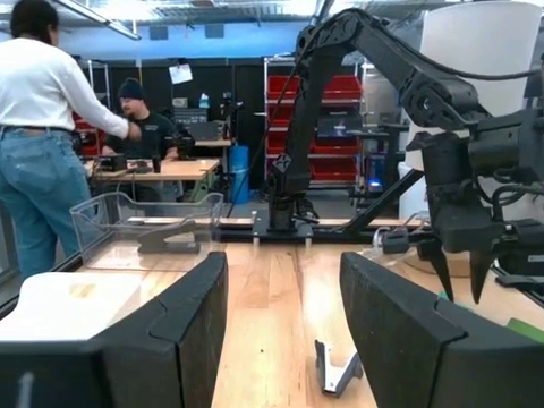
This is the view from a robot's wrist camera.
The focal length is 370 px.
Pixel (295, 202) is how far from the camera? About 783 mm.
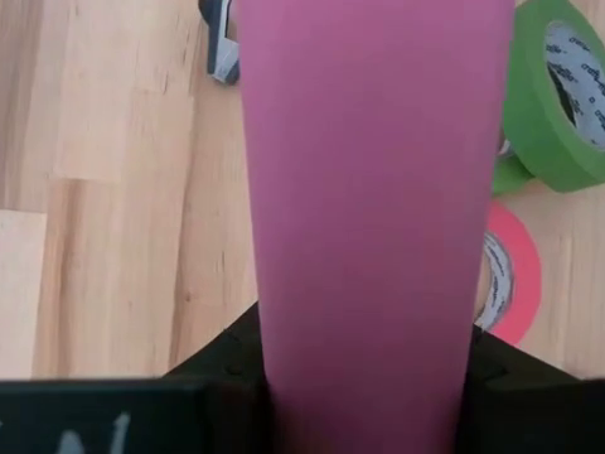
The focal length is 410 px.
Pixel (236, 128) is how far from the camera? About 287 mm.
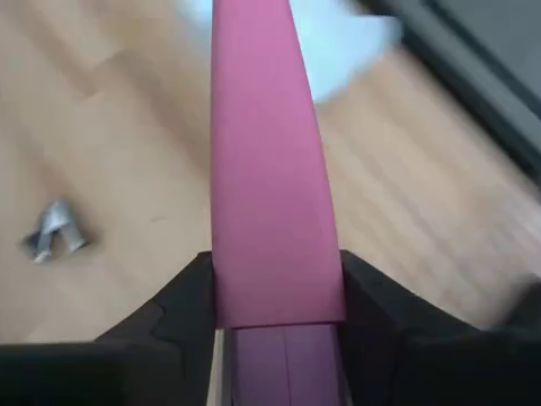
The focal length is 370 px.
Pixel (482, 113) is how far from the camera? About 428 mm.
